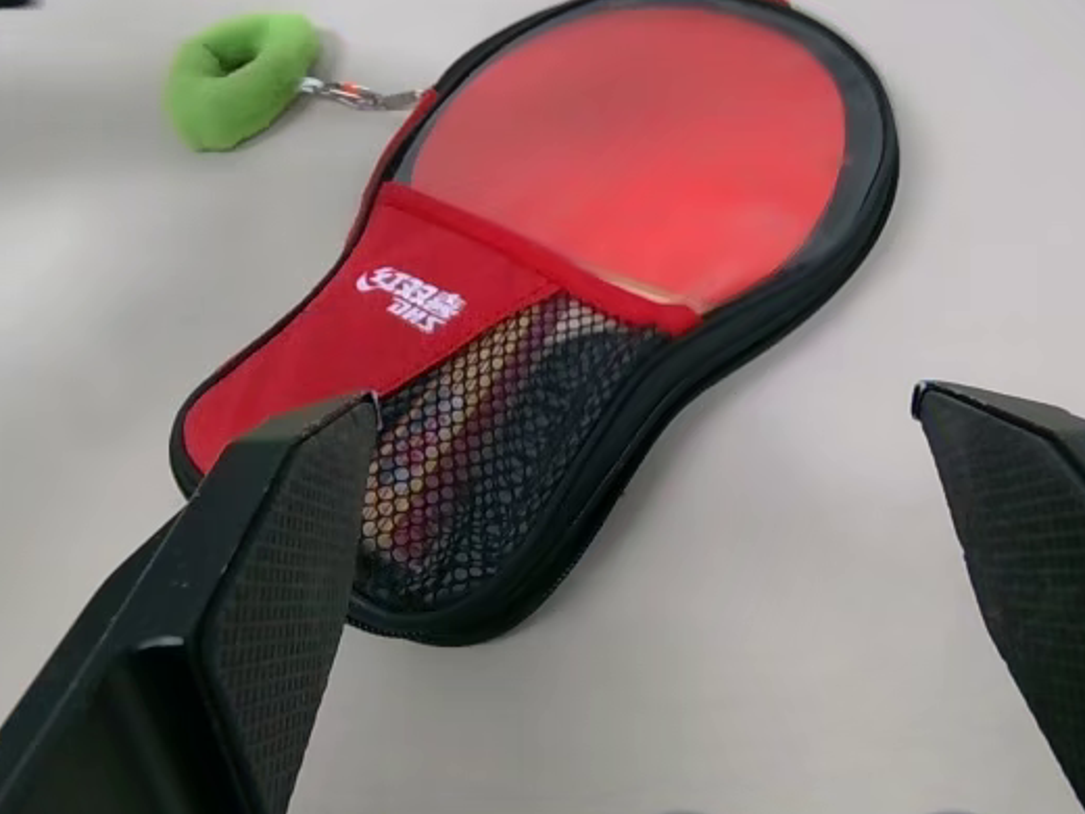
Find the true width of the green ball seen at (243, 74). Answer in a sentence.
I'd say 0.071 m.

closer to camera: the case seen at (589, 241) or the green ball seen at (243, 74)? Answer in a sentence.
The case is closer.

